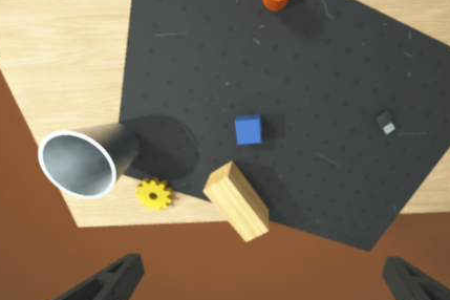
Q: Would point x=106, y=18 remain out ahead of the end effector after it moves 20 cm forward?
A) Yes B) No
A: A
Q: Quick one: lateral offset from the jaws to the block at x=249, y=129, in cm?
A: 1.9 cm left
Q: Shift the hand to face the USB stick at x=384, y=121: how much over and up or down?
A) 15.9 cm right, 1.6 cm up B) 15.9 cm left, 1.6 cm up
A: A
Q: Measure the gap from the fingertips to the gear at x=158, y=190.
A) 30.3 cm B) 47.1 cm C) 19.5 cm D) 73.3 cm
A: A
Q: The gripper tips — how far from the cup at x=86, y=159?
A) 15.2 cm B) 22.0 cm C) 10.5 cm D) 31.9 cm
A: D
Q: Along the approach direction, how far is the block at x=237, y=201 past the fingertips?
A) 9.5 cm B) 19.8 cm
A: B
Q: What side-to-side motion aligns the claw with point x=386, y=15?
A) 13.9 cm right B) 13.9 cm left
A: A
Q: How far does the arm still need to advance before the fingertips are even with the USB stick at x=384, y=121?
A) 24.2 cm B) 14.6 cm
A: A
